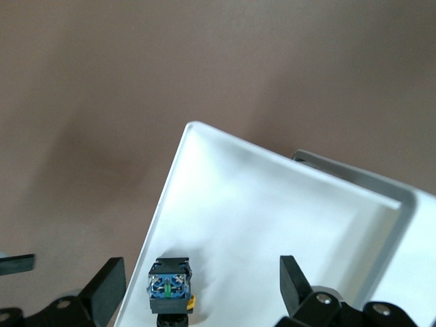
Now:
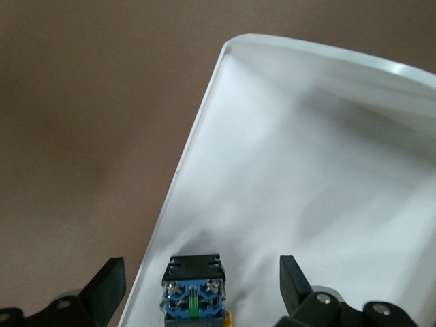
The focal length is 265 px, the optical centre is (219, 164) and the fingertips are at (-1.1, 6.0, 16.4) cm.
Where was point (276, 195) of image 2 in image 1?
[226, 220]
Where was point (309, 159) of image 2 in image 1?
[249, 196]
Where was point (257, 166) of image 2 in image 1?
[213, 201]
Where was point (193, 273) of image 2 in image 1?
[168, 269]
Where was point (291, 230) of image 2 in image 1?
[238, 243]
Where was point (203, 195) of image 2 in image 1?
[177, 219]
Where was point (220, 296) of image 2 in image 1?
[184, 285]
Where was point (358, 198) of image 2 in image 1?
[285, 222]
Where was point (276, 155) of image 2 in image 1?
[226, 194]
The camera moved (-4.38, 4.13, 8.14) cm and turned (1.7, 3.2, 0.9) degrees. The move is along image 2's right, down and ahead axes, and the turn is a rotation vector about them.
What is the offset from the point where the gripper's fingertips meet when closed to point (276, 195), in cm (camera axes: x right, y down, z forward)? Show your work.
Match in image 1: (226, 220)
Lens distortion: small
Without the rotation = (226, 220) rotated by (-1.7, -3.2, -0.9) degrees = (212, 228)
Disparity in x = 212 - 276 = -64 px
Pixels from centre = 212 - 219 = -7 px
Depth = (focal length × move right - pixels from centre × move ahead) / disparity = (265 × (-4.38) - (-7) × 8.14) / (-64) = (-1160.7 - (-56.98)) / (-64) = -1103.72 / (-64) = 17.2 cm
Right of the camera = (x - centre x) × depth / focal length = (276 - 219) × 17.2 / 265 = 3.7 cm
Down from the camera = (y - centre y) × depth / focal length = (195 - 164) × 17.2 / 265 = 2.0 cm
Offset = (right, down, depth) - fingertips = (3.7, 2.0, 17.2) - (-1.1, 6.0, 16.4) = (4.8, -4.0, 0.8) cm
Between the fingers? no
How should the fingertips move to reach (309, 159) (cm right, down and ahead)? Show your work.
Match in image 1: (249, 196)
Lens distortion: small
Without the rotation = (249, 196) rotated by (-1.7, -3.2, -0.9) degrees = (235, 203)
Disparity in x = 235 - 309 = -74 px
Pixels from centre = 235 - 219 = 16 px
Depth = (focal length × move right - pixels from centre × move ahead) / disparity = (265 × (-4.38) - 16 × 8.14) / (-74) = (-1160.7 - 130.24) / (-74) = -1290.94 / (-74) = 17.4 cm
Right of the camera = (x - centre x) × depth / focal length = (309 - 219) × 17.4 / 265 = 5.9 cm
Down from the camera = (y - centre y) × depth / focal length = (159 - 164) × 17.4 / 265 = -0.3 cm
Offset = (right, down, depth) - fingertips = (5.9, -0.3, 17.4) - (-1.1, 6.0, 16.4) = (7.0, -6.3, 1.0) cm
Between the fingers? no
